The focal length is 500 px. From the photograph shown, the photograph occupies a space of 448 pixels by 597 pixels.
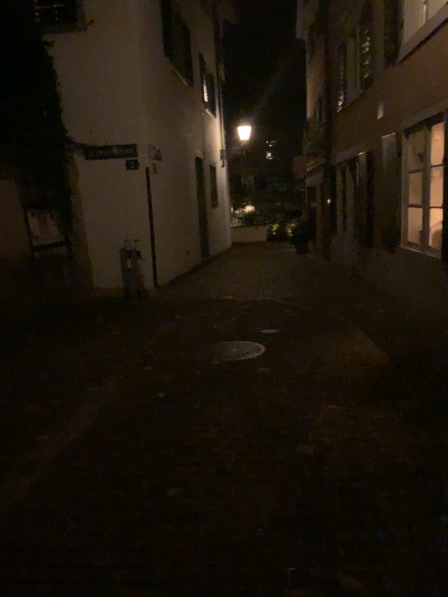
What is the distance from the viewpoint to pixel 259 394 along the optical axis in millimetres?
4000

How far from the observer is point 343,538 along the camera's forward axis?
87.9 inches

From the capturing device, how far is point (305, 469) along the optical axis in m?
2.85

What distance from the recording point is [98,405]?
3965mm

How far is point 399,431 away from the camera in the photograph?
317cm

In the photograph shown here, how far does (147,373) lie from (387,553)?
293 centimetres

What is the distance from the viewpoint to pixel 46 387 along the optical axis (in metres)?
4.40

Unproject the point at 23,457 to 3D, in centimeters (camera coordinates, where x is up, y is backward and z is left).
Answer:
(-107, -324, 130)

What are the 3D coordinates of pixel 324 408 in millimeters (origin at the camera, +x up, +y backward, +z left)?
(-846, -3623, -737)

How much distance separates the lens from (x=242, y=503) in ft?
8.40

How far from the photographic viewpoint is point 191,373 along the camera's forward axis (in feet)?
15.1

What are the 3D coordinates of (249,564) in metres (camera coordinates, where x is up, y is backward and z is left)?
(-1.16, -2.12, -0.11)

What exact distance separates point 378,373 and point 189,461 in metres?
1.98

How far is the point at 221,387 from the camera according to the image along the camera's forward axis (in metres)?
4.21
